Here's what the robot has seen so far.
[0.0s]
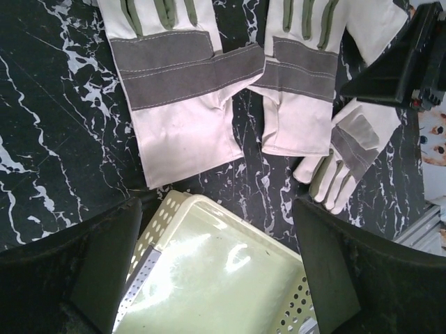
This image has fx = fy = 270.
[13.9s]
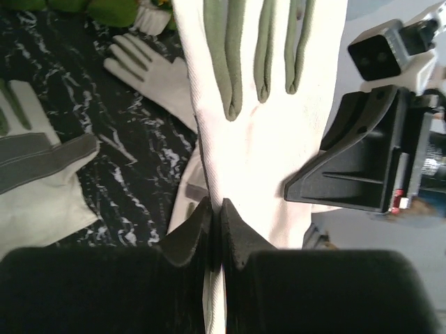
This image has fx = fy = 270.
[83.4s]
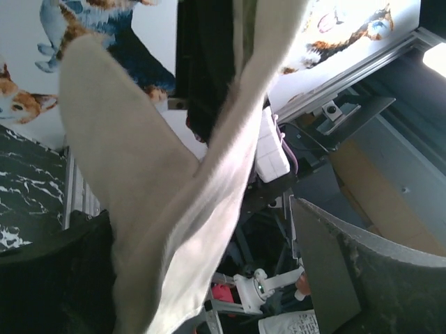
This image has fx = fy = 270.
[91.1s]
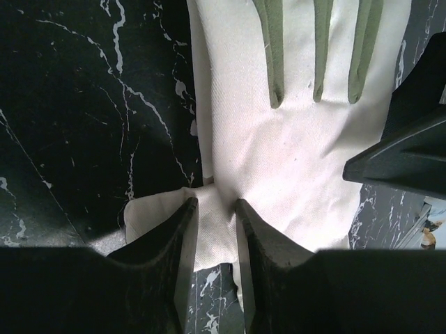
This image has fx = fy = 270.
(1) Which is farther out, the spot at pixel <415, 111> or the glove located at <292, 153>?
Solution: The spot at pixel <415, 111>
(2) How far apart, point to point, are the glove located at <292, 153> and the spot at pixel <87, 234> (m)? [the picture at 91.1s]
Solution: Approx. 0.116 metres
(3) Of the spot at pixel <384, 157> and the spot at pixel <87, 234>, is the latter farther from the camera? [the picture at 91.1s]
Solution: No
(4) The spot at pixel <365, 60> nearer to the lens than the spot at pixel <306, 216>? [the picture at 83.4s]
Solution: No
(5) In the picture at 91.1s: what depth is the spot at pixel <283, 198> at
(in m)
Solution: Approx. 0.172 metres
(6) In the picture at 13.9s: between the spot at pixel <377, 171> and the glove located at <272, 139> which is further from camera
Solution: The spot at pixel <377, 171>
